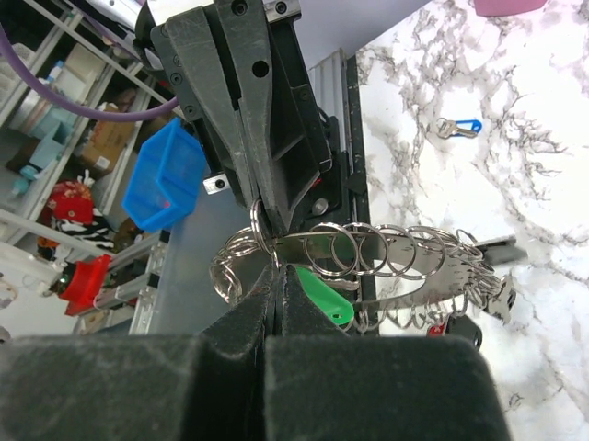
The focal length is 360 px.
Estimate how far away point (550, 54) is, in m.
0.42
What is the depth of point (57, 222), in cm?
188.9
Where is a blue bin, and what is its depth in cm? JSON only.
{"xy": [164, 184], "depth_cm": 79.4}
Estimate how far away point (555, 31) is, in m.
0.43
